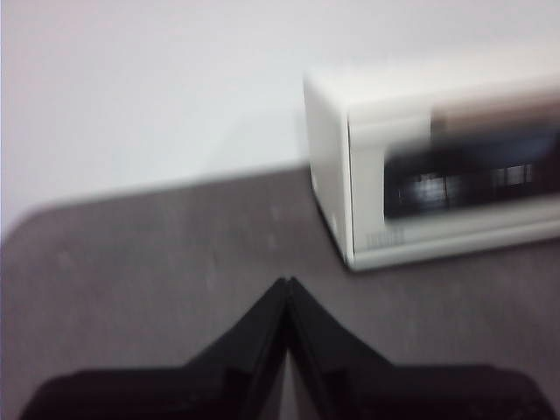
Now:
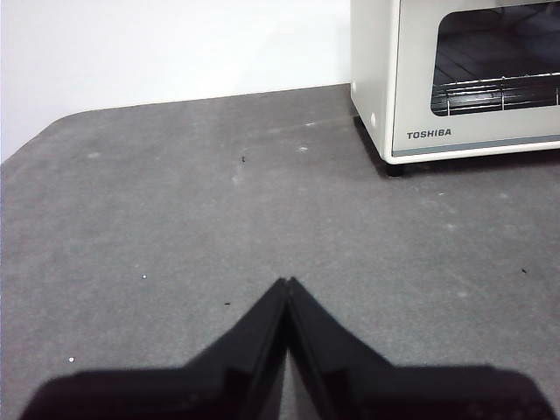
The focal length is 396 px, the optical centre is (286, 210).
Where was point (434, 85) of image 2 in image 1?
[385, 196]
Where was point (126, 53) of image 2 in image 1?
[94, 152]
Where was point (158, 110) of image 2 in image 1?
[128, 203]
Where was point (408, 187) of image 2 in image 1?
[371, 283]
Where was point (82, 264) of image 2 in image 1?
hidden
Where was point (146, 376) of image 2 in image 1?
on the gripper
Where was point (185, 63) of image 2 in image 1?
[152, 157]
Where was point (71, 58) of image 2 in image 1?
[38, 159]
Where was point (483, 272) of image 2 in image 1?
hidden
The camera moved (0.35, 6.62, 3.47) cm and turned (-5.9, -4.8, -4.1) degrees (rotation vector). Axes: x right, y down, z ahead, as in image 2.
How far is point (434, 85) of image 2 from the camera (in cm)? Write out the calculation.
Match in image 1: (385, 196)
Lens distortion: small
Corrected for the turn = (385, 196) rotated by (5.9, 4.8, 4.1) degrees = (424, 163)
Disparity in y = 163 - 85 = 78 px
Pixels from centre = 163 - 210 = -47 px
Depth = (focal length * move down - pixels from centre * move ahead) / disparity = (396 * 6.62 - (-47) * 3.47) / 78 = (2621.52 - (-163.09)) / 78 = 2784.61 / 78 = 35.7 cm
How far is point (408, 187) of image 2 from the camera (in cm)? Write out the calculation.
Match in image 1: (371, 283)
Lens distortion: small
Corrected for the turn = (371, 283) rotated by (5.9, 4.8, 4.1) degrees = (401, 250)
Disparity in y = 250 - 187 = 63 px
Pixels from centre = 250 - 210 = 40 px
Depth = (focal length * move down - pixels from centre * move ahead) / disparity = (396 * 6.62 - 40 * 3.47) / 63 = (2621.52 - 138.8) / 63 = 2482.72 / 63 = 39.4 cm
